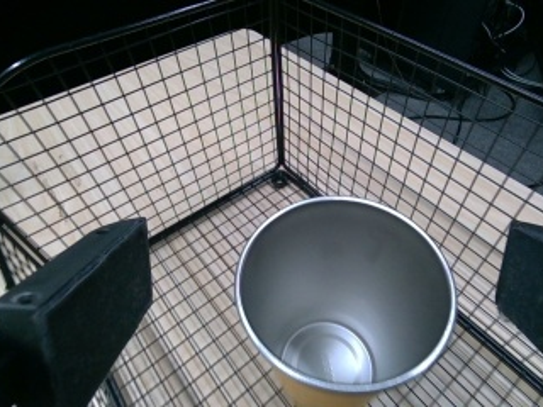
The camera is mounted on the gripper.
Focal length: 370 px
Nearer to camera: the yellow steel cup at pixel (345,301), or point (296,219)?
=> Point (296,219)
What's the camera depth reading for point (167,275)? Answer in centimeters.
=> 28.3 cm
What depth does the camera see point (294,317) at? Answer in centimeters.
=> 22.7 cm
